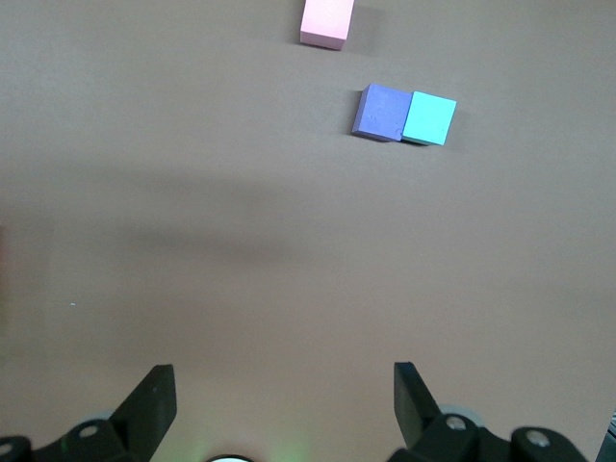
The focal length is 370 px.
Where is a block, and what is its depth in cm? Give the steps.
Pixel: (383, 105)
Edges: (359, 107), (405, 119)
Span in pixels = √((405 - 359)² + (119 - 107)²) = 48 px
Real span ≈ 6.3 cm
Distance from the camera = focal length · real span / span in pixels = 370 · 6.3 / 48 = 48.6 cm
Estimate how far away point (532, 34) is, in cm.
52.5
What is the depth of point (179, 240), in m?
0.584
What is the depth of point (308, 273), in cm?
60.0
